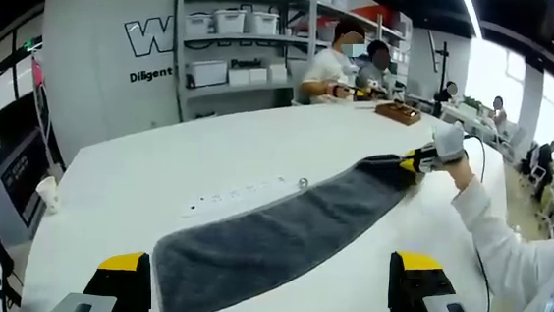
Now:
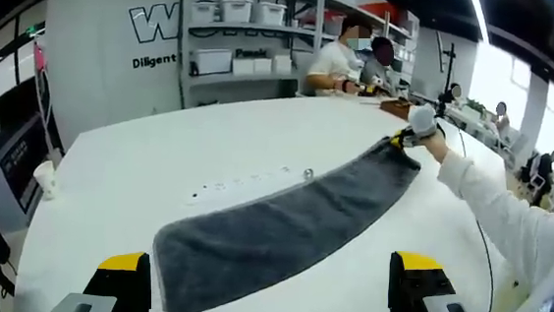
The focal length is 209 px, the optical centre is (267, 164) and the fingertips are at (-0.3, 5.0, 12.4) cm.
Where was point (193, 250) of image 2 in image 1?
[190, 261]
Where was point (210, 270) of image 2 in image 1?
[206, 278]
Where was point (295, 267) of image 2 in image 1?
[287, 275]
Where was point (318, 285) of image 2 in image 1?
[311, 292]
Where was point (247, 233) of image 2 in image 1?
[241, 244]
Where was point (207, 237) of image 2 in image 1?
[204, 247]
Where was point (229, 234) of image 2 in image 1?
[224, 244]
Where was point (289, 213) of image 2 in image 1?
[282, 222]
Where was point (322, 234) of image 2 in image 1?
[314, 243]
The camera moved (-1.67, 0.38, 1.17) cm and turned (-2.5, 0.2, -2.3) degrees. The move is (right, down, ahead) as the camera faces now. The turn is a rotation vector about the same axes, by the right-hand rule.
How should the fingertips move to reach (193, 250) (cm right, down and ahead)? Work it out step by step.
Same point in image 1: (190, 261)
Lens distortion: too large to triangulate
Depth by eye ≈ 28.2 cm
Right of the camera ≈ -11.2 cm
Down from the camera ≈ 13.0 cm
From the fingertips = (right, down, depth) - fingertips = (-11.2, 13.0, 28.2) - (-0.3, 5.0, 12.4) = (-10.9, 8.0, 15.8) cm
If I closed now, would that point be between the fingertips? no
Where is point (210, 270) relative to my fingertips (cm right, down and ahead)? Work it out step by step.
Same point in image 1: (206, 278)
Lens distortion: too large to triangulate
Depth by eye ≈ 26.2 cm
Right of the camera ≈ -8.1 cm
Down from the camera ≈ 15.1 cm
From the fingertips = (right, down, depth) - fingertips = (-8.1, 15.1, 26.2) - (-0.3, 5.0, 12.4) = (-7.8, 10.1, 13.8) cm
If I closed now, would that point be between the fingertips? no
